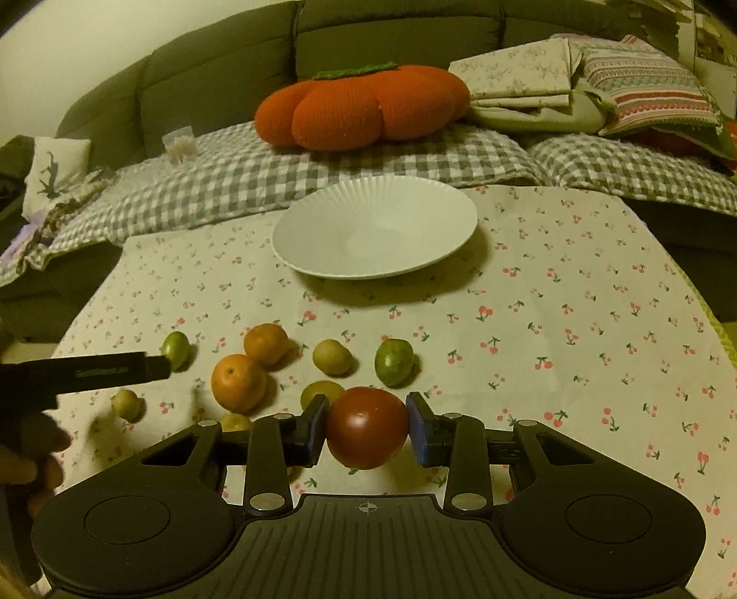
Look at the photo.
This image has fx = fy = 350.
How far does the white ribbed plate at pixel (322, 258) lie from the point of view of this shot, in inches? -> 13.3 in
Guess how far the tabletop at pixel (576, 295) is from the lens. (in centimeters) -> 27.5 cm
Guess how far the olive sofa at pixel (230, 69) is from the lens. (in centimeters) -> 76.1 cm
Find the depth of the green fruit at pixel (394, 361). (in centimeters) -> 23.1 cm
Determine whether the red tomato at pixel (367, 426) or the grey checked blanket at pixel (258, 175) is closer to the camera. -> the red tomato
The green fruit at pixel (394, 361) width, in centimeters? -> 2.9 cm
